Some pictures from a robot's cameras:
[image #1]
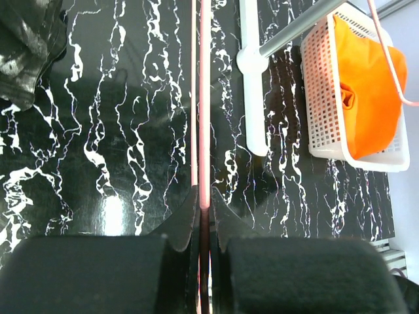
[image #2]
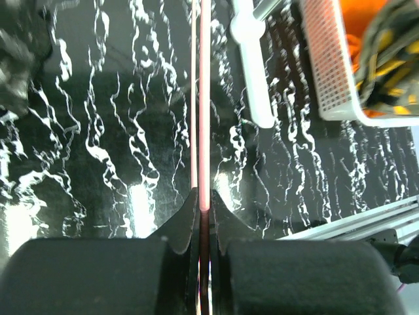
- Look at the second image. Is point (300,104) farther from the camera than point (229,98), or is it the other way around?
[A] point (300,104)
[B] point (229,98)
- [A] point (300,104)
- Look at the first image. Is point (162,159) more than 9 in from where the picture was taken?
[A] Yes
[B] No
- [A] Yes
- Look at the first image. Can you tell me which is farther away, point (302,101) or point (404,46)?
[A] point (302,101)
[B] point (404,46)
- [B] point (404,46)
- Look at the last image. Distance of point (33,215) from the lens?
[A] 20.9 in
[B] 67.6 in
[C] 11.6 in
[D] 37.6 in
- [C] 11.6 in
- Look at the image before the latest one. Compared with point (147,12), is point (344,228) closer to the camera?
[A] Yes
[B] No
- [B] No
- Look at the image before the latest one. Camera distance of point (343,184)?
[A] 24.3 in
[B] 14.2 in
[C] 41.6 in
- [A] 24.3 in
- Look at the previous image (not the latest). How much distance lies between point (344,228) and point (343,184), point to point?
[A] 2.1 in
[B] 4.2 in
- [B] 4.2 in
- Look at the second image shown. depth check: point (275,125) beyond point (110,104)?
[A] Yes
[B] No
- [A] Yes
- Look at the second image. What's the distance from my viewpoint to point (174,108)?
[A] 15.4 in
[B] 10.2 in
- [A] 15.4 in
